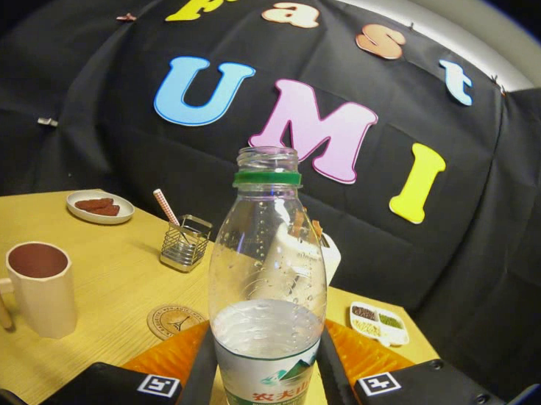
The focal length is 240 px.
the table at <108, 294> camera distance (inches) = 10.8
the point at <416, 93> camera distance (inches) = 26.3
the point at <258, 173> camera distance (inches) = 4.1
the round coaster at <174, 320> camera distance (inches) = 10.3
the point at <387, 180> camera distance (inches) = 26.9
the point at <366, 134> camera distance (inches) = 26.8
